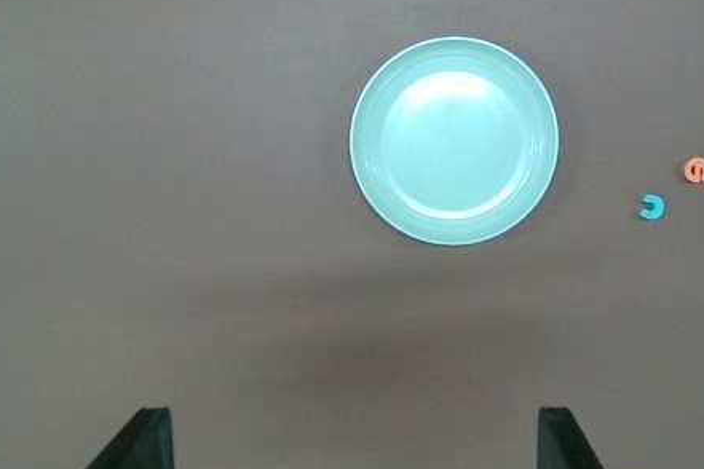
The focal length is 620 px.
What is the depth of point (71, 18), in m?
0.596
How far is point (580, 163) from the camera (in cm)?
61.3
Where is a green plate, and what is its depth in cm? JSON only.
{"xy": [452, 139], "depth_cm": 60.3}
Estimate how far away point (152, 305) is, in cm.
62.4
